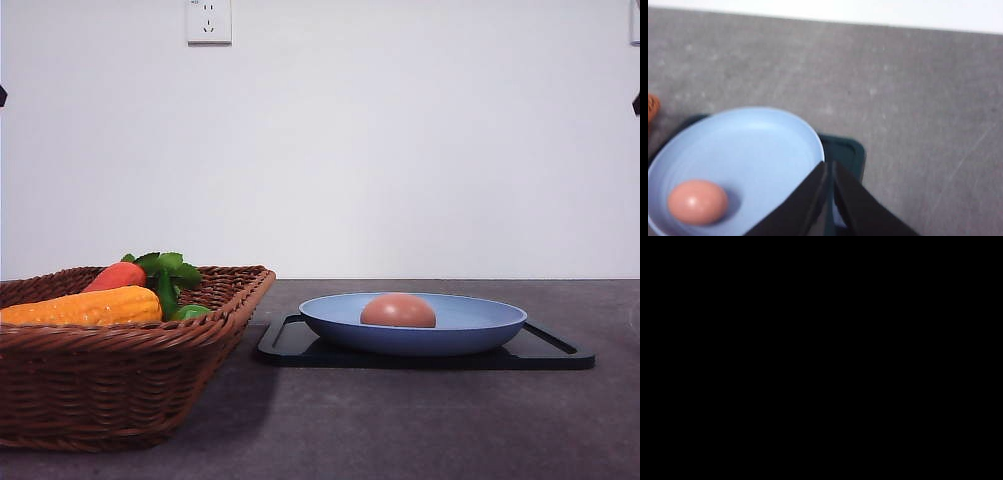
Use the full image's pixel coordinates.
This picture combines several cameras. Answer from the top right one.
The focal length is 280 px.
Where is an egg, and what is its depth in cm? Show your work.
Position in the image: (697, 202)
Opposite edges: (697, 179), (697, 225)
Apparent size = 225 - 179 = 46 px
Actual size ~ 4.4 cm
Distance = focal length * actual size / apparent size = 280 * 4.4 / 46 = 26.8 cm
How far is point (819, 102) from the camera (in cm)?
46.6
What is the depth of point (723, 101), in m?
0.470
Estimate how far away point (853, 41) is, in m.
0.639
